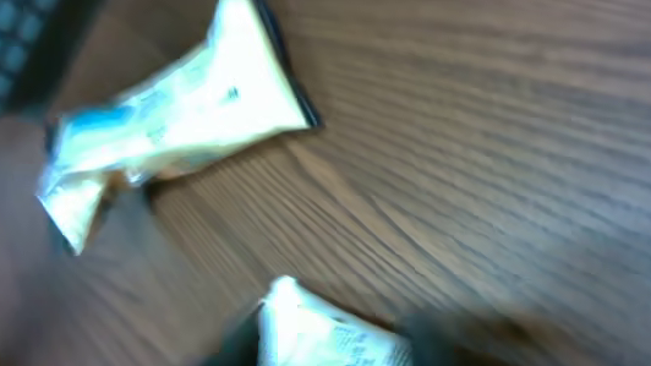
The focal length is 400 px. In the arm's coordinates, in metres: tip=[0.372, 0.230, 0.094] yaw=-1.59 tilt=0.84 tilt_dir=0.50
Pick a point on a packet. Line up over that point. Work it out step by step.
Packet: pixel (223, 100)
Going straight down, the gripper lands at: (444, 309)
Error right in the image: about -0.113 m
Error up in the image: about 0.117 m
Image right, in the arm's axes = (cos(yaw), sin(yaw)) = (cos(-1.59), sin(-1.59)) = (-0.019, -1.000)
Image up, in the arm's axes = (-sin(yaw), cos(yaw)) = (1.000, -0.019)
Move = error right * image right + error up * image up = -0.113 * (-0.019, -1.000) + 0.117 * (1.000, -0.019) = (0.119, 0.111) m
Goal = tip + move = (0.372, 0.230) + (0.119, 0.111) = (0.491, 0.341) m
Length of the move = sqrt(0.119^2 + 0.111^2) = 0.163 m
Lined up before the move (within 0.02 m)? 0.163 >= 0.02, so no
